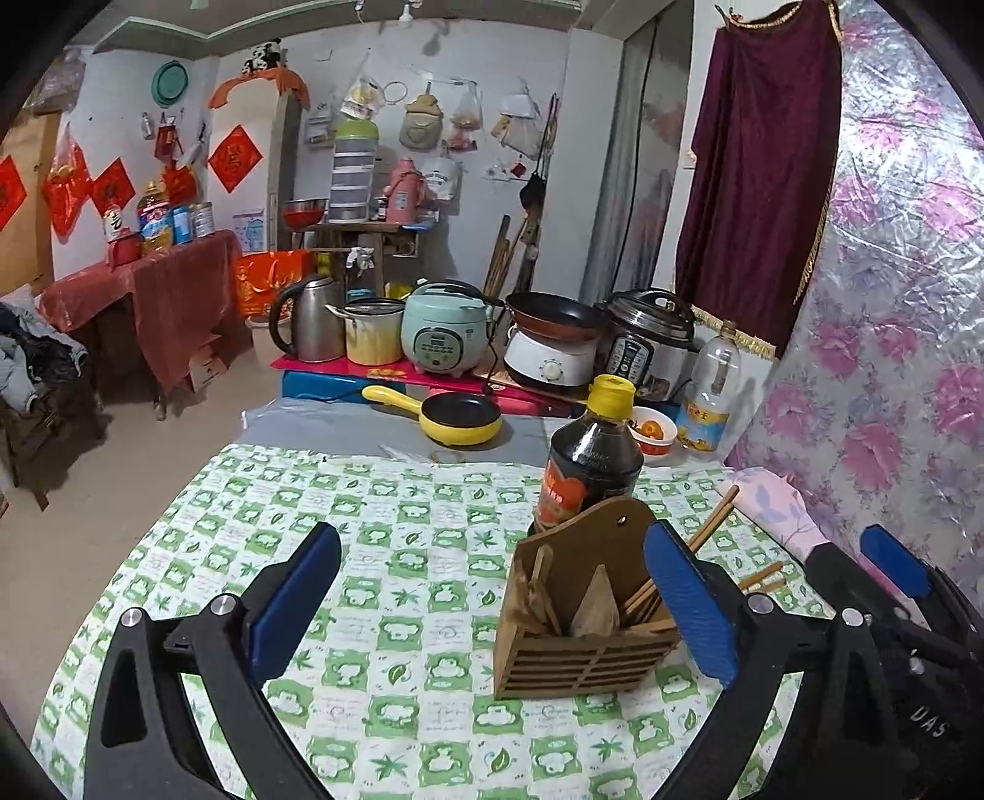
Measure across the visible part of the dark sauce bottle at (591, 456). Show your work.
Real size ≈ 7.3 cm
Edge pixels: (549, 447), (642, 467)
Size in the image = √((642 − 549)² + (467 − 447)²) = 95 px
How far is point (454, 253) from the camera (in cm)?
220.1
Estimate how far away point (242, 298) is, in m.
1.58
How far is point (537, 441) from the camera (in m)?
0.71
